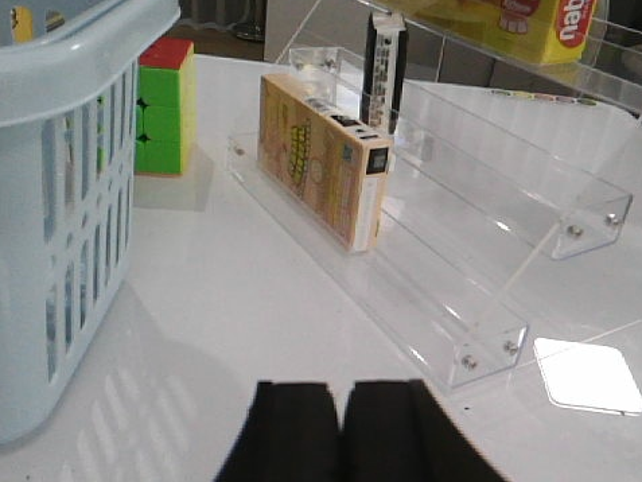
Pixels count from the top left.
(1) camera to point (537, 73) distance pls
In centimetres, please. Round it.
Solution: about 41 centimetres
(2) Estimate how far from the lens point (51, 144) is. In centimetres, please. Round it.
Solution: about 25 centimetres
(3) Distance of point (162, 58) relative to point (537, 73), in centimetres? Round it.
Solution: about 29 centimetres
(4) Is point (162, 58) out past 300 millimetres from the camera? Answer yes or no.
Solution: yes
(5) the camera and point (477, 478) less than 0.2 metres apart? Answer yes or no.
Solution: yes
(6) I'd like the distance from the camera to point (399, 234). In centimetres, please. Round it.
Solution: about 51 centimetres
